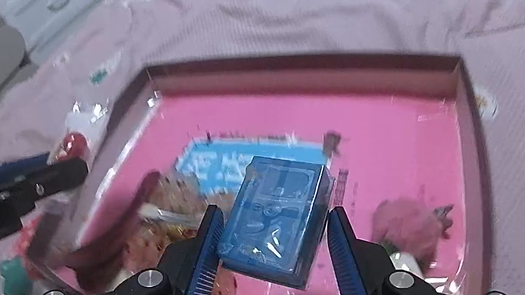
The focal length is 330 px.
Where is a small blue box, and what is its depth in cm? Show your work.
Location: (276, 221)
Edges: (234, 203), (322, 233)
Apparent size = √((322 − 234)² + (233 − 203)²) = 93 px
Physical size ≈ 3.1 cm
Distance = focal length × physical size / apparent size = 330 × 3.1 / 93 = 11.0 cm
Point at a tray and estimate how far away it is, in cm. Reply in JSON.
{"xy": [406, 119], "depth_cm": 24.0}
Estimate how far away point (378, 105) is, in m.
0.26
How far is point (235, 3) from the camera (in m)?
0.42
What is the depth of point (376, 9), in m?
0.33
